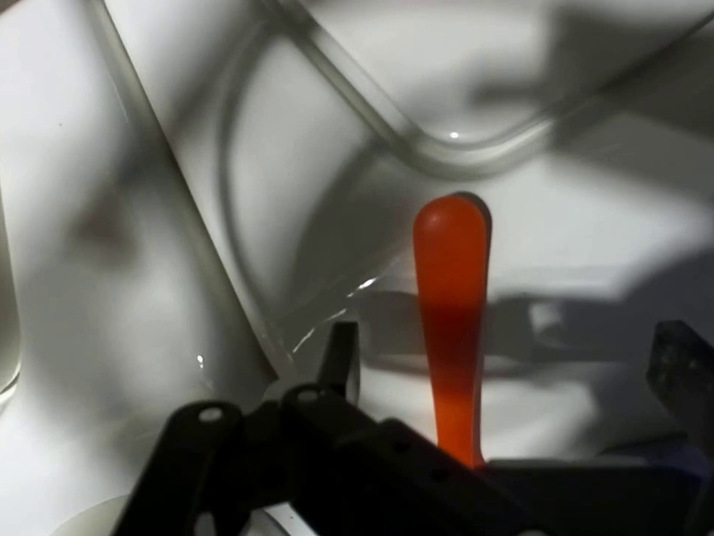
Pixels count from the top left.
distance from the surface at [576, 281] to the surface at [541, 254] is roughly 0.6 inches
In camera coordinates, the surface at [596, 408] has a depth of 7.7 inches.
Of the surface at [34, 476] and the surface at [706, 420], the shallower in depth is the surface at [706, 420].
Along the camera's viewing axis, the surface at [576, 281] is 7.0 inches out.
